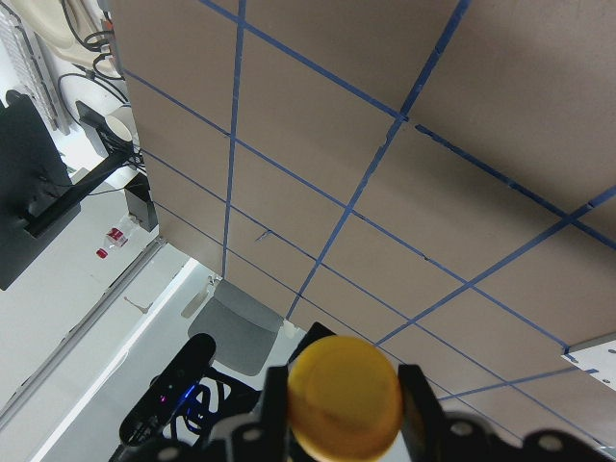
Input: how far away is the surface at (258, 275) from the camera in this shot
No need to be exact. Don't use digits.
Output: One hundred twenty-one centimetres.
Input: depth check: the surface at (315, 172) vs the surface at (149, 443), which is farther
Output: The surface at (315, 172).
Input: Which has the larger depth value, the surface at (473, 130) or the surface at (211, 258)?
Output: The surface at (211, 258).
